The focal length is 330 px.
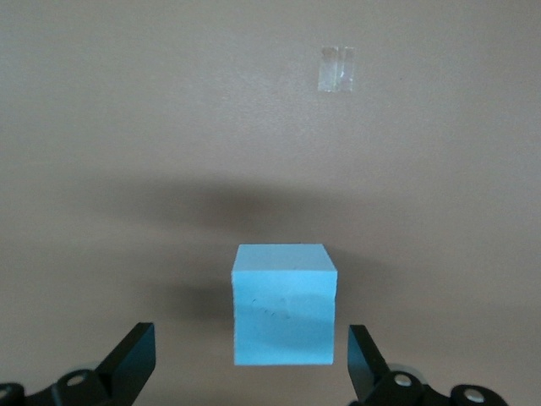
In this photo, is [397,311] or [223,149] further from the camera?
[397,311]

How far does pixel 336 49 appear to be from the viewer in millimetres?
222

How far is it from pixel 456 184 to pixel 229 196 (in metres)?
0.168

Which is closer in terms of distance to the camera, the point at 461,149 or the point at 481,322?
the point at 461,149

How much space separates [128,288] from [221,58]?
0.182 metres

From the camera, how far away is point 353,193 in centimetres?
24.1

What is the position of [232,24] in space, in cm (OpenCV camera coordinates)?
(-2.7, -12.2, 21.7)

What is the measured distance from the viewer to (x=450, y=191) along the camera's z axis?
0.794 feet

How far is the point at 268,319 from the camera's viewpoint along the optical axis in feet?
0.641

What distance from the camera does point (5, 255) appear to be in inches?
9.58

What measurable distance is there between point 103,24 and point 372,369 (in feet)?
0.827

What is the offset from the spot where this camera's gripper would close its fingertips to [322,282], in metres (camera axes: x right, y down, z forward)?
(0.039, -0.017, 0.029)

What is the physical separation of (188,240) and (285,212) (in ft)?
0.247

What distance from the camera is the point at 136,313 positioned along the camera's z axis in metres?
0.254

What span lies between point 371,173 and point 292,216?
2.58 inches

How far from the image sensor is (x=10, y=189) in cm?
23.4

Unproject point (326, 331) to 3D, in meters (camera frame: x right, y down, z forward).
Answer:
(0.032, 0.076, 0.198)

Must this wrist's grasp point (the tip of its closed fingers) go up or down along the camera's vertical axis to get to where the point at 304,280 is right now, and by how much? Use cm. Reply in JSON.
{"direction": "up", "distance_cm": 1.9}

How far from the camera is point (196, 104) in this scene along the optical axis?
226 millimetres

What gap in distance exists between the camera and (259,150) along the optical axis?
0.766ft

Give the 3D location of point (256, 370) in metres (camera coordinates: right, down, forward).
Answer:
(-0.014, 0.133, 0.266)

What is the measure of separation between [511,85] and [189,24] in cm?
22.7

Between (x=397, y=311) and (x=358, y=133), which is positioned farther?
(x=397, y=311)

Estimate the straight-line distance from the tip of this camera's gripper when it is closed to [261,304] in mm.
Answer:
30

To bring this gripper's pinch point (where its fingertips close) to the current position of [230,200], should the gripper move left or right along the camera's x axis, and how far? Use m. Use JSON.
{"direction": "left", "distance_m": 0.021}
